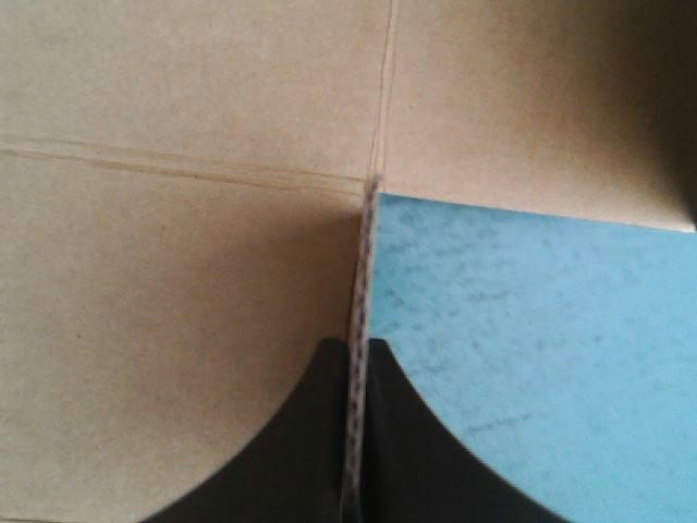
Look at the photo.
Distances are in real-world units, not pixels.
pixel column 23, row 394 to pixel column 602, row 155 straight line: 21.0 cm
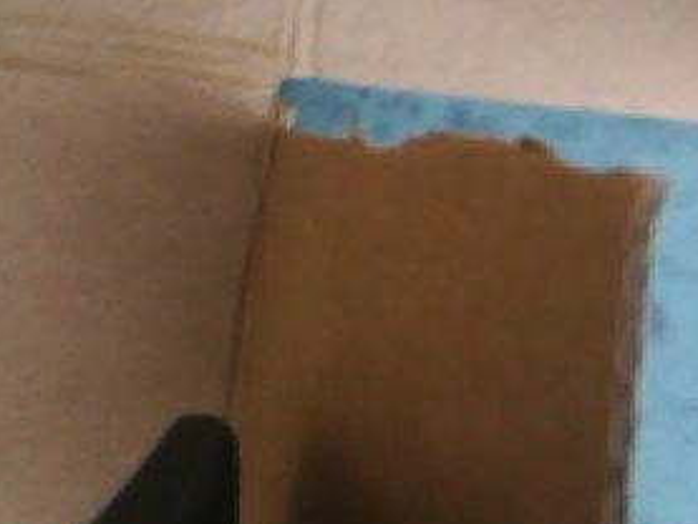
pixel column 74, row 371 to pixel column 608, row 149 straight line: 6.9 cm
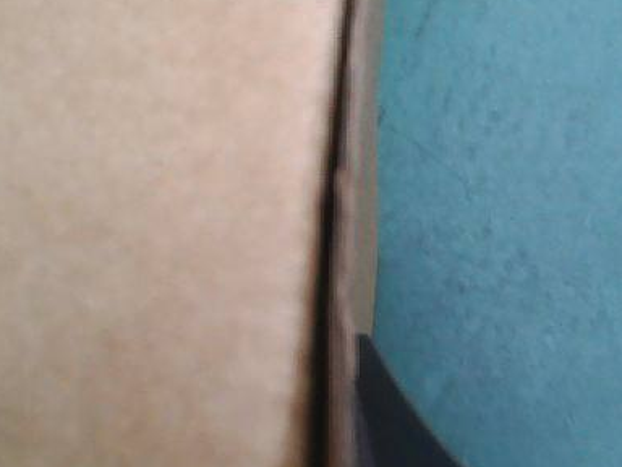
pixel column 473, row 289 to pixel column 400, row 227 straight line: 2.9 cm
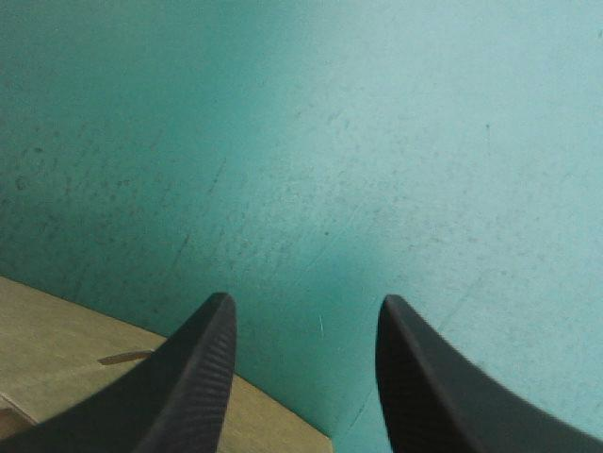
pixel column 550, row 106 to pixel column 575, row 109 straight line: 1.4 cm
